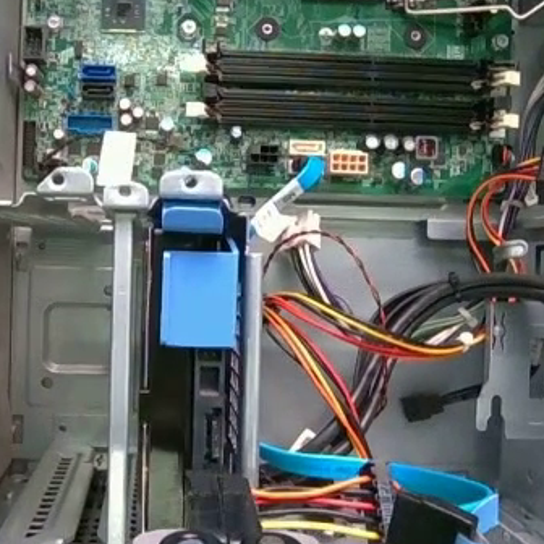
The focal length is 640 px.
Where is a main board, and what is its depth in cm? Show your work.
Pixel: (212, 10)
Endpoints: (25, 13), (511, 29)
Span in pixels = √((511 − 25)² + (29 − 13)²) = 486 px
Real span ≈ 24.6 cm
Depth = focal length × real span ÷ span in pixels = 640 × 24.6 ÷ 486 = 32.4 cm
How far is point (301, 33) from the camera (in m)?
0.322
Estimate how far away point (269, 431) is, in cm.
33.4
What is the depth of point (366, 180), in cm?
32.2
